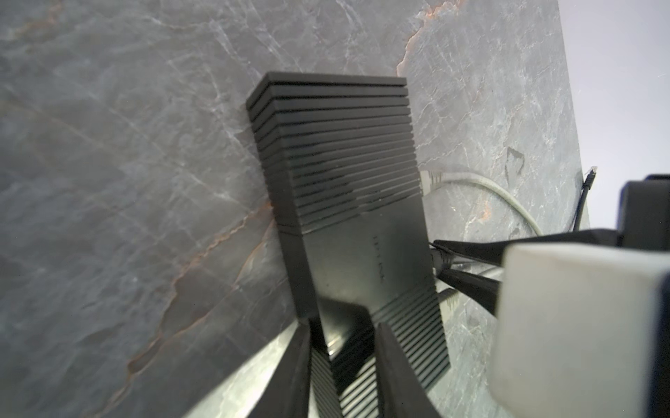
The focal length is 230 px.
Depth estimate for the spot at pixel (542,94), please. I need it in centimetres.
28

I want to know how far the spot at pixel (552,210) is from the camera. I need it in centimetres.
30

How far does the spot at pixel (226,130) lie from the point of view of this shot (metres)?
0.09

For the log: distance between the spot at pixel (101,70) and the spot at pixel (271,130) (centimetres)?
5

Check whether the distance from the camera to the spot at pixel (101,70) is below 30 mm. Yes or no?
No.

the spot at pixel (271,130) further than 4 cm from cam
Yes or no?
Yes.

